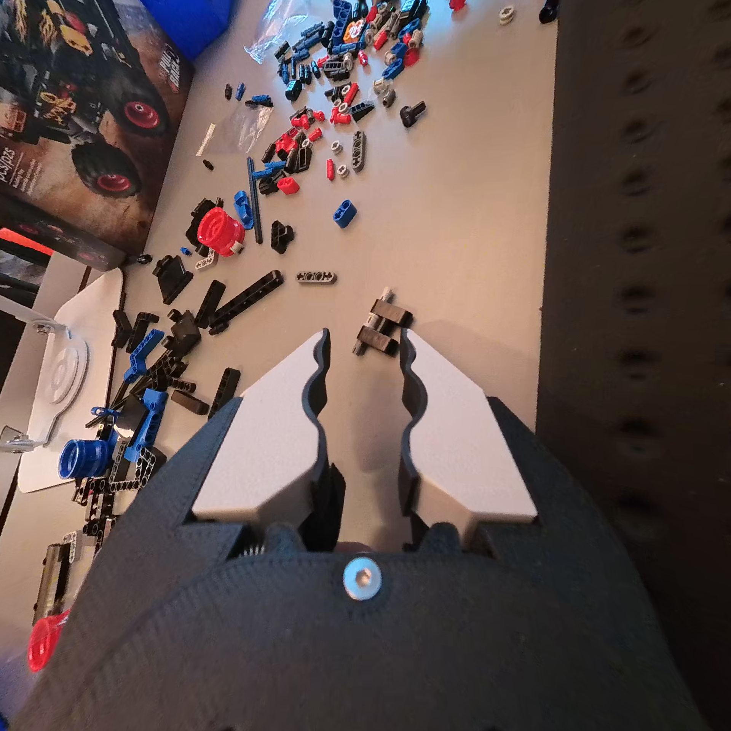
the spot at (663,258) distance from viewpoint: 9.9 centimetres.
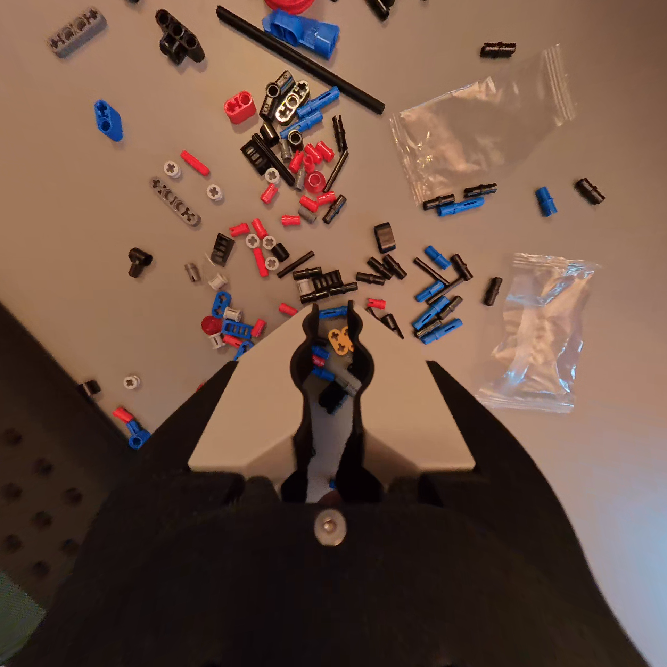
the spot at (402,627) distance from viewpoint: 3.9 centimetres.
